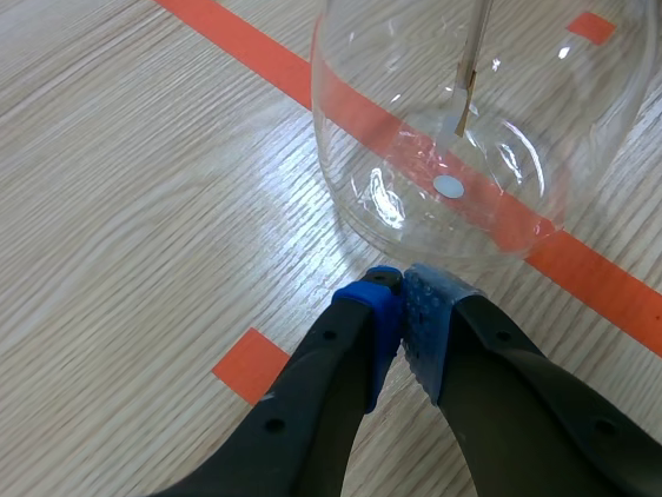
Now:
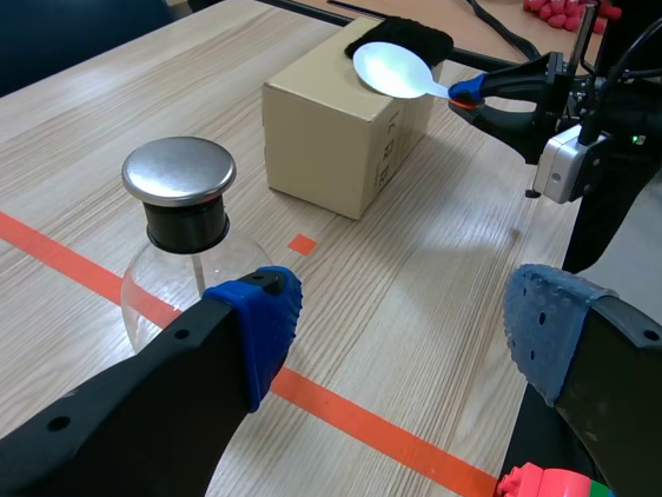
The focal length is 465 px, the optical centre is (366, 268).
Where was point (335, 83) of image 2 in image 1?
out of view
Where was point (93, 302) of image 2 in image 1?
[251, 86]
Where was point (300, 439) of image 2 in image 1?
[608, 379]
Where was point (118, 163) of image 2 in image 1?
out of view
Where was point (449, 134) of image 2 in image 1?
out of view
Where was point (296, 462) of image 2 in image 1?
hidden
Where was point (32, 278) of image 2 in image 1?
[167, 42]
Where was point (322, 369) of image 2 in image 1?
[645, 252]
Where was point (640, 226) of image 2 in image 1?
out of view
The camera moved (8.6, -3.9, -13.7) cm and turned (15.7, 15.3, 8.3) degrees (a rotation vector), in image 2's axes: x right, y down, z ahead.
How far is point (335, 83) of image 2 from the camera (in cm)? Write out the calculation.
Match in image 1: out of view, so can't triangulate
Estimated depth ~ 37.4 cm
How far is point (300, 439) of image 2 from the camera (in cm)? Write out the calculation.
Match in image 1: (608, 379)
Lens distortion: small
Without the rotation = (608, 379) rotated by (-15.7, -15.3, -8.3) degrees = (503, 478)
Shift in x = 503 - 300 = 203 px
Pixels from centre = 503 - 366 = 137 px
Depth = (focal length * move right - pixels from centre * move ahead) / shift = (465 * 8.6 - 137 * (-13.7)) / 203 = (3999 - (-1876.9)) / 203 = 5875.9 / 203 = 28.9 cm
